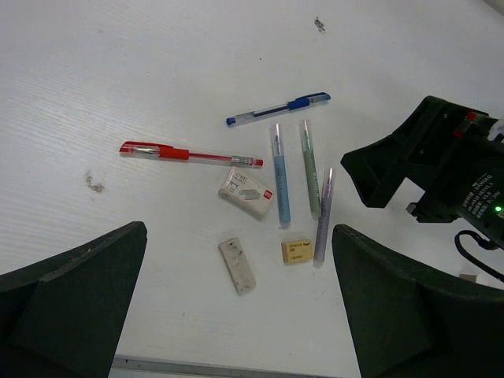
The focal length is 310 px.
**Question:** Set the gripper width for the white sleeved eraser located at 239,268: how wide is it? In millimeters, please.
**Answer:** 21 mm.

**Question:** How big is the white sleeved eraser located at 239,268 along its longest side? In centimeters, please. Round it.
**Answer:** 6 cm.

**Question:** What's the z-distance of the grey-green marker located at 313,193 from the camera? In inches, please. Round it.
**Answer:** 14 in.

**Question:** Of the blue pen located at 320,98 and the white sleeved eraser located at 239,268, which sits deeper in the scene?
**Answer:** The blue pen.

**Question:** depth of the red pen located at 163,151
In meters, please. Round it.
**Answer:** 0.30 m.

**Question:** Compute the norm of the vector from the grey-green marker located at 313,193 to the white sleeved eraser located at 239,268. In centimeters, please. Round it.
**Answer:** 13 cm.

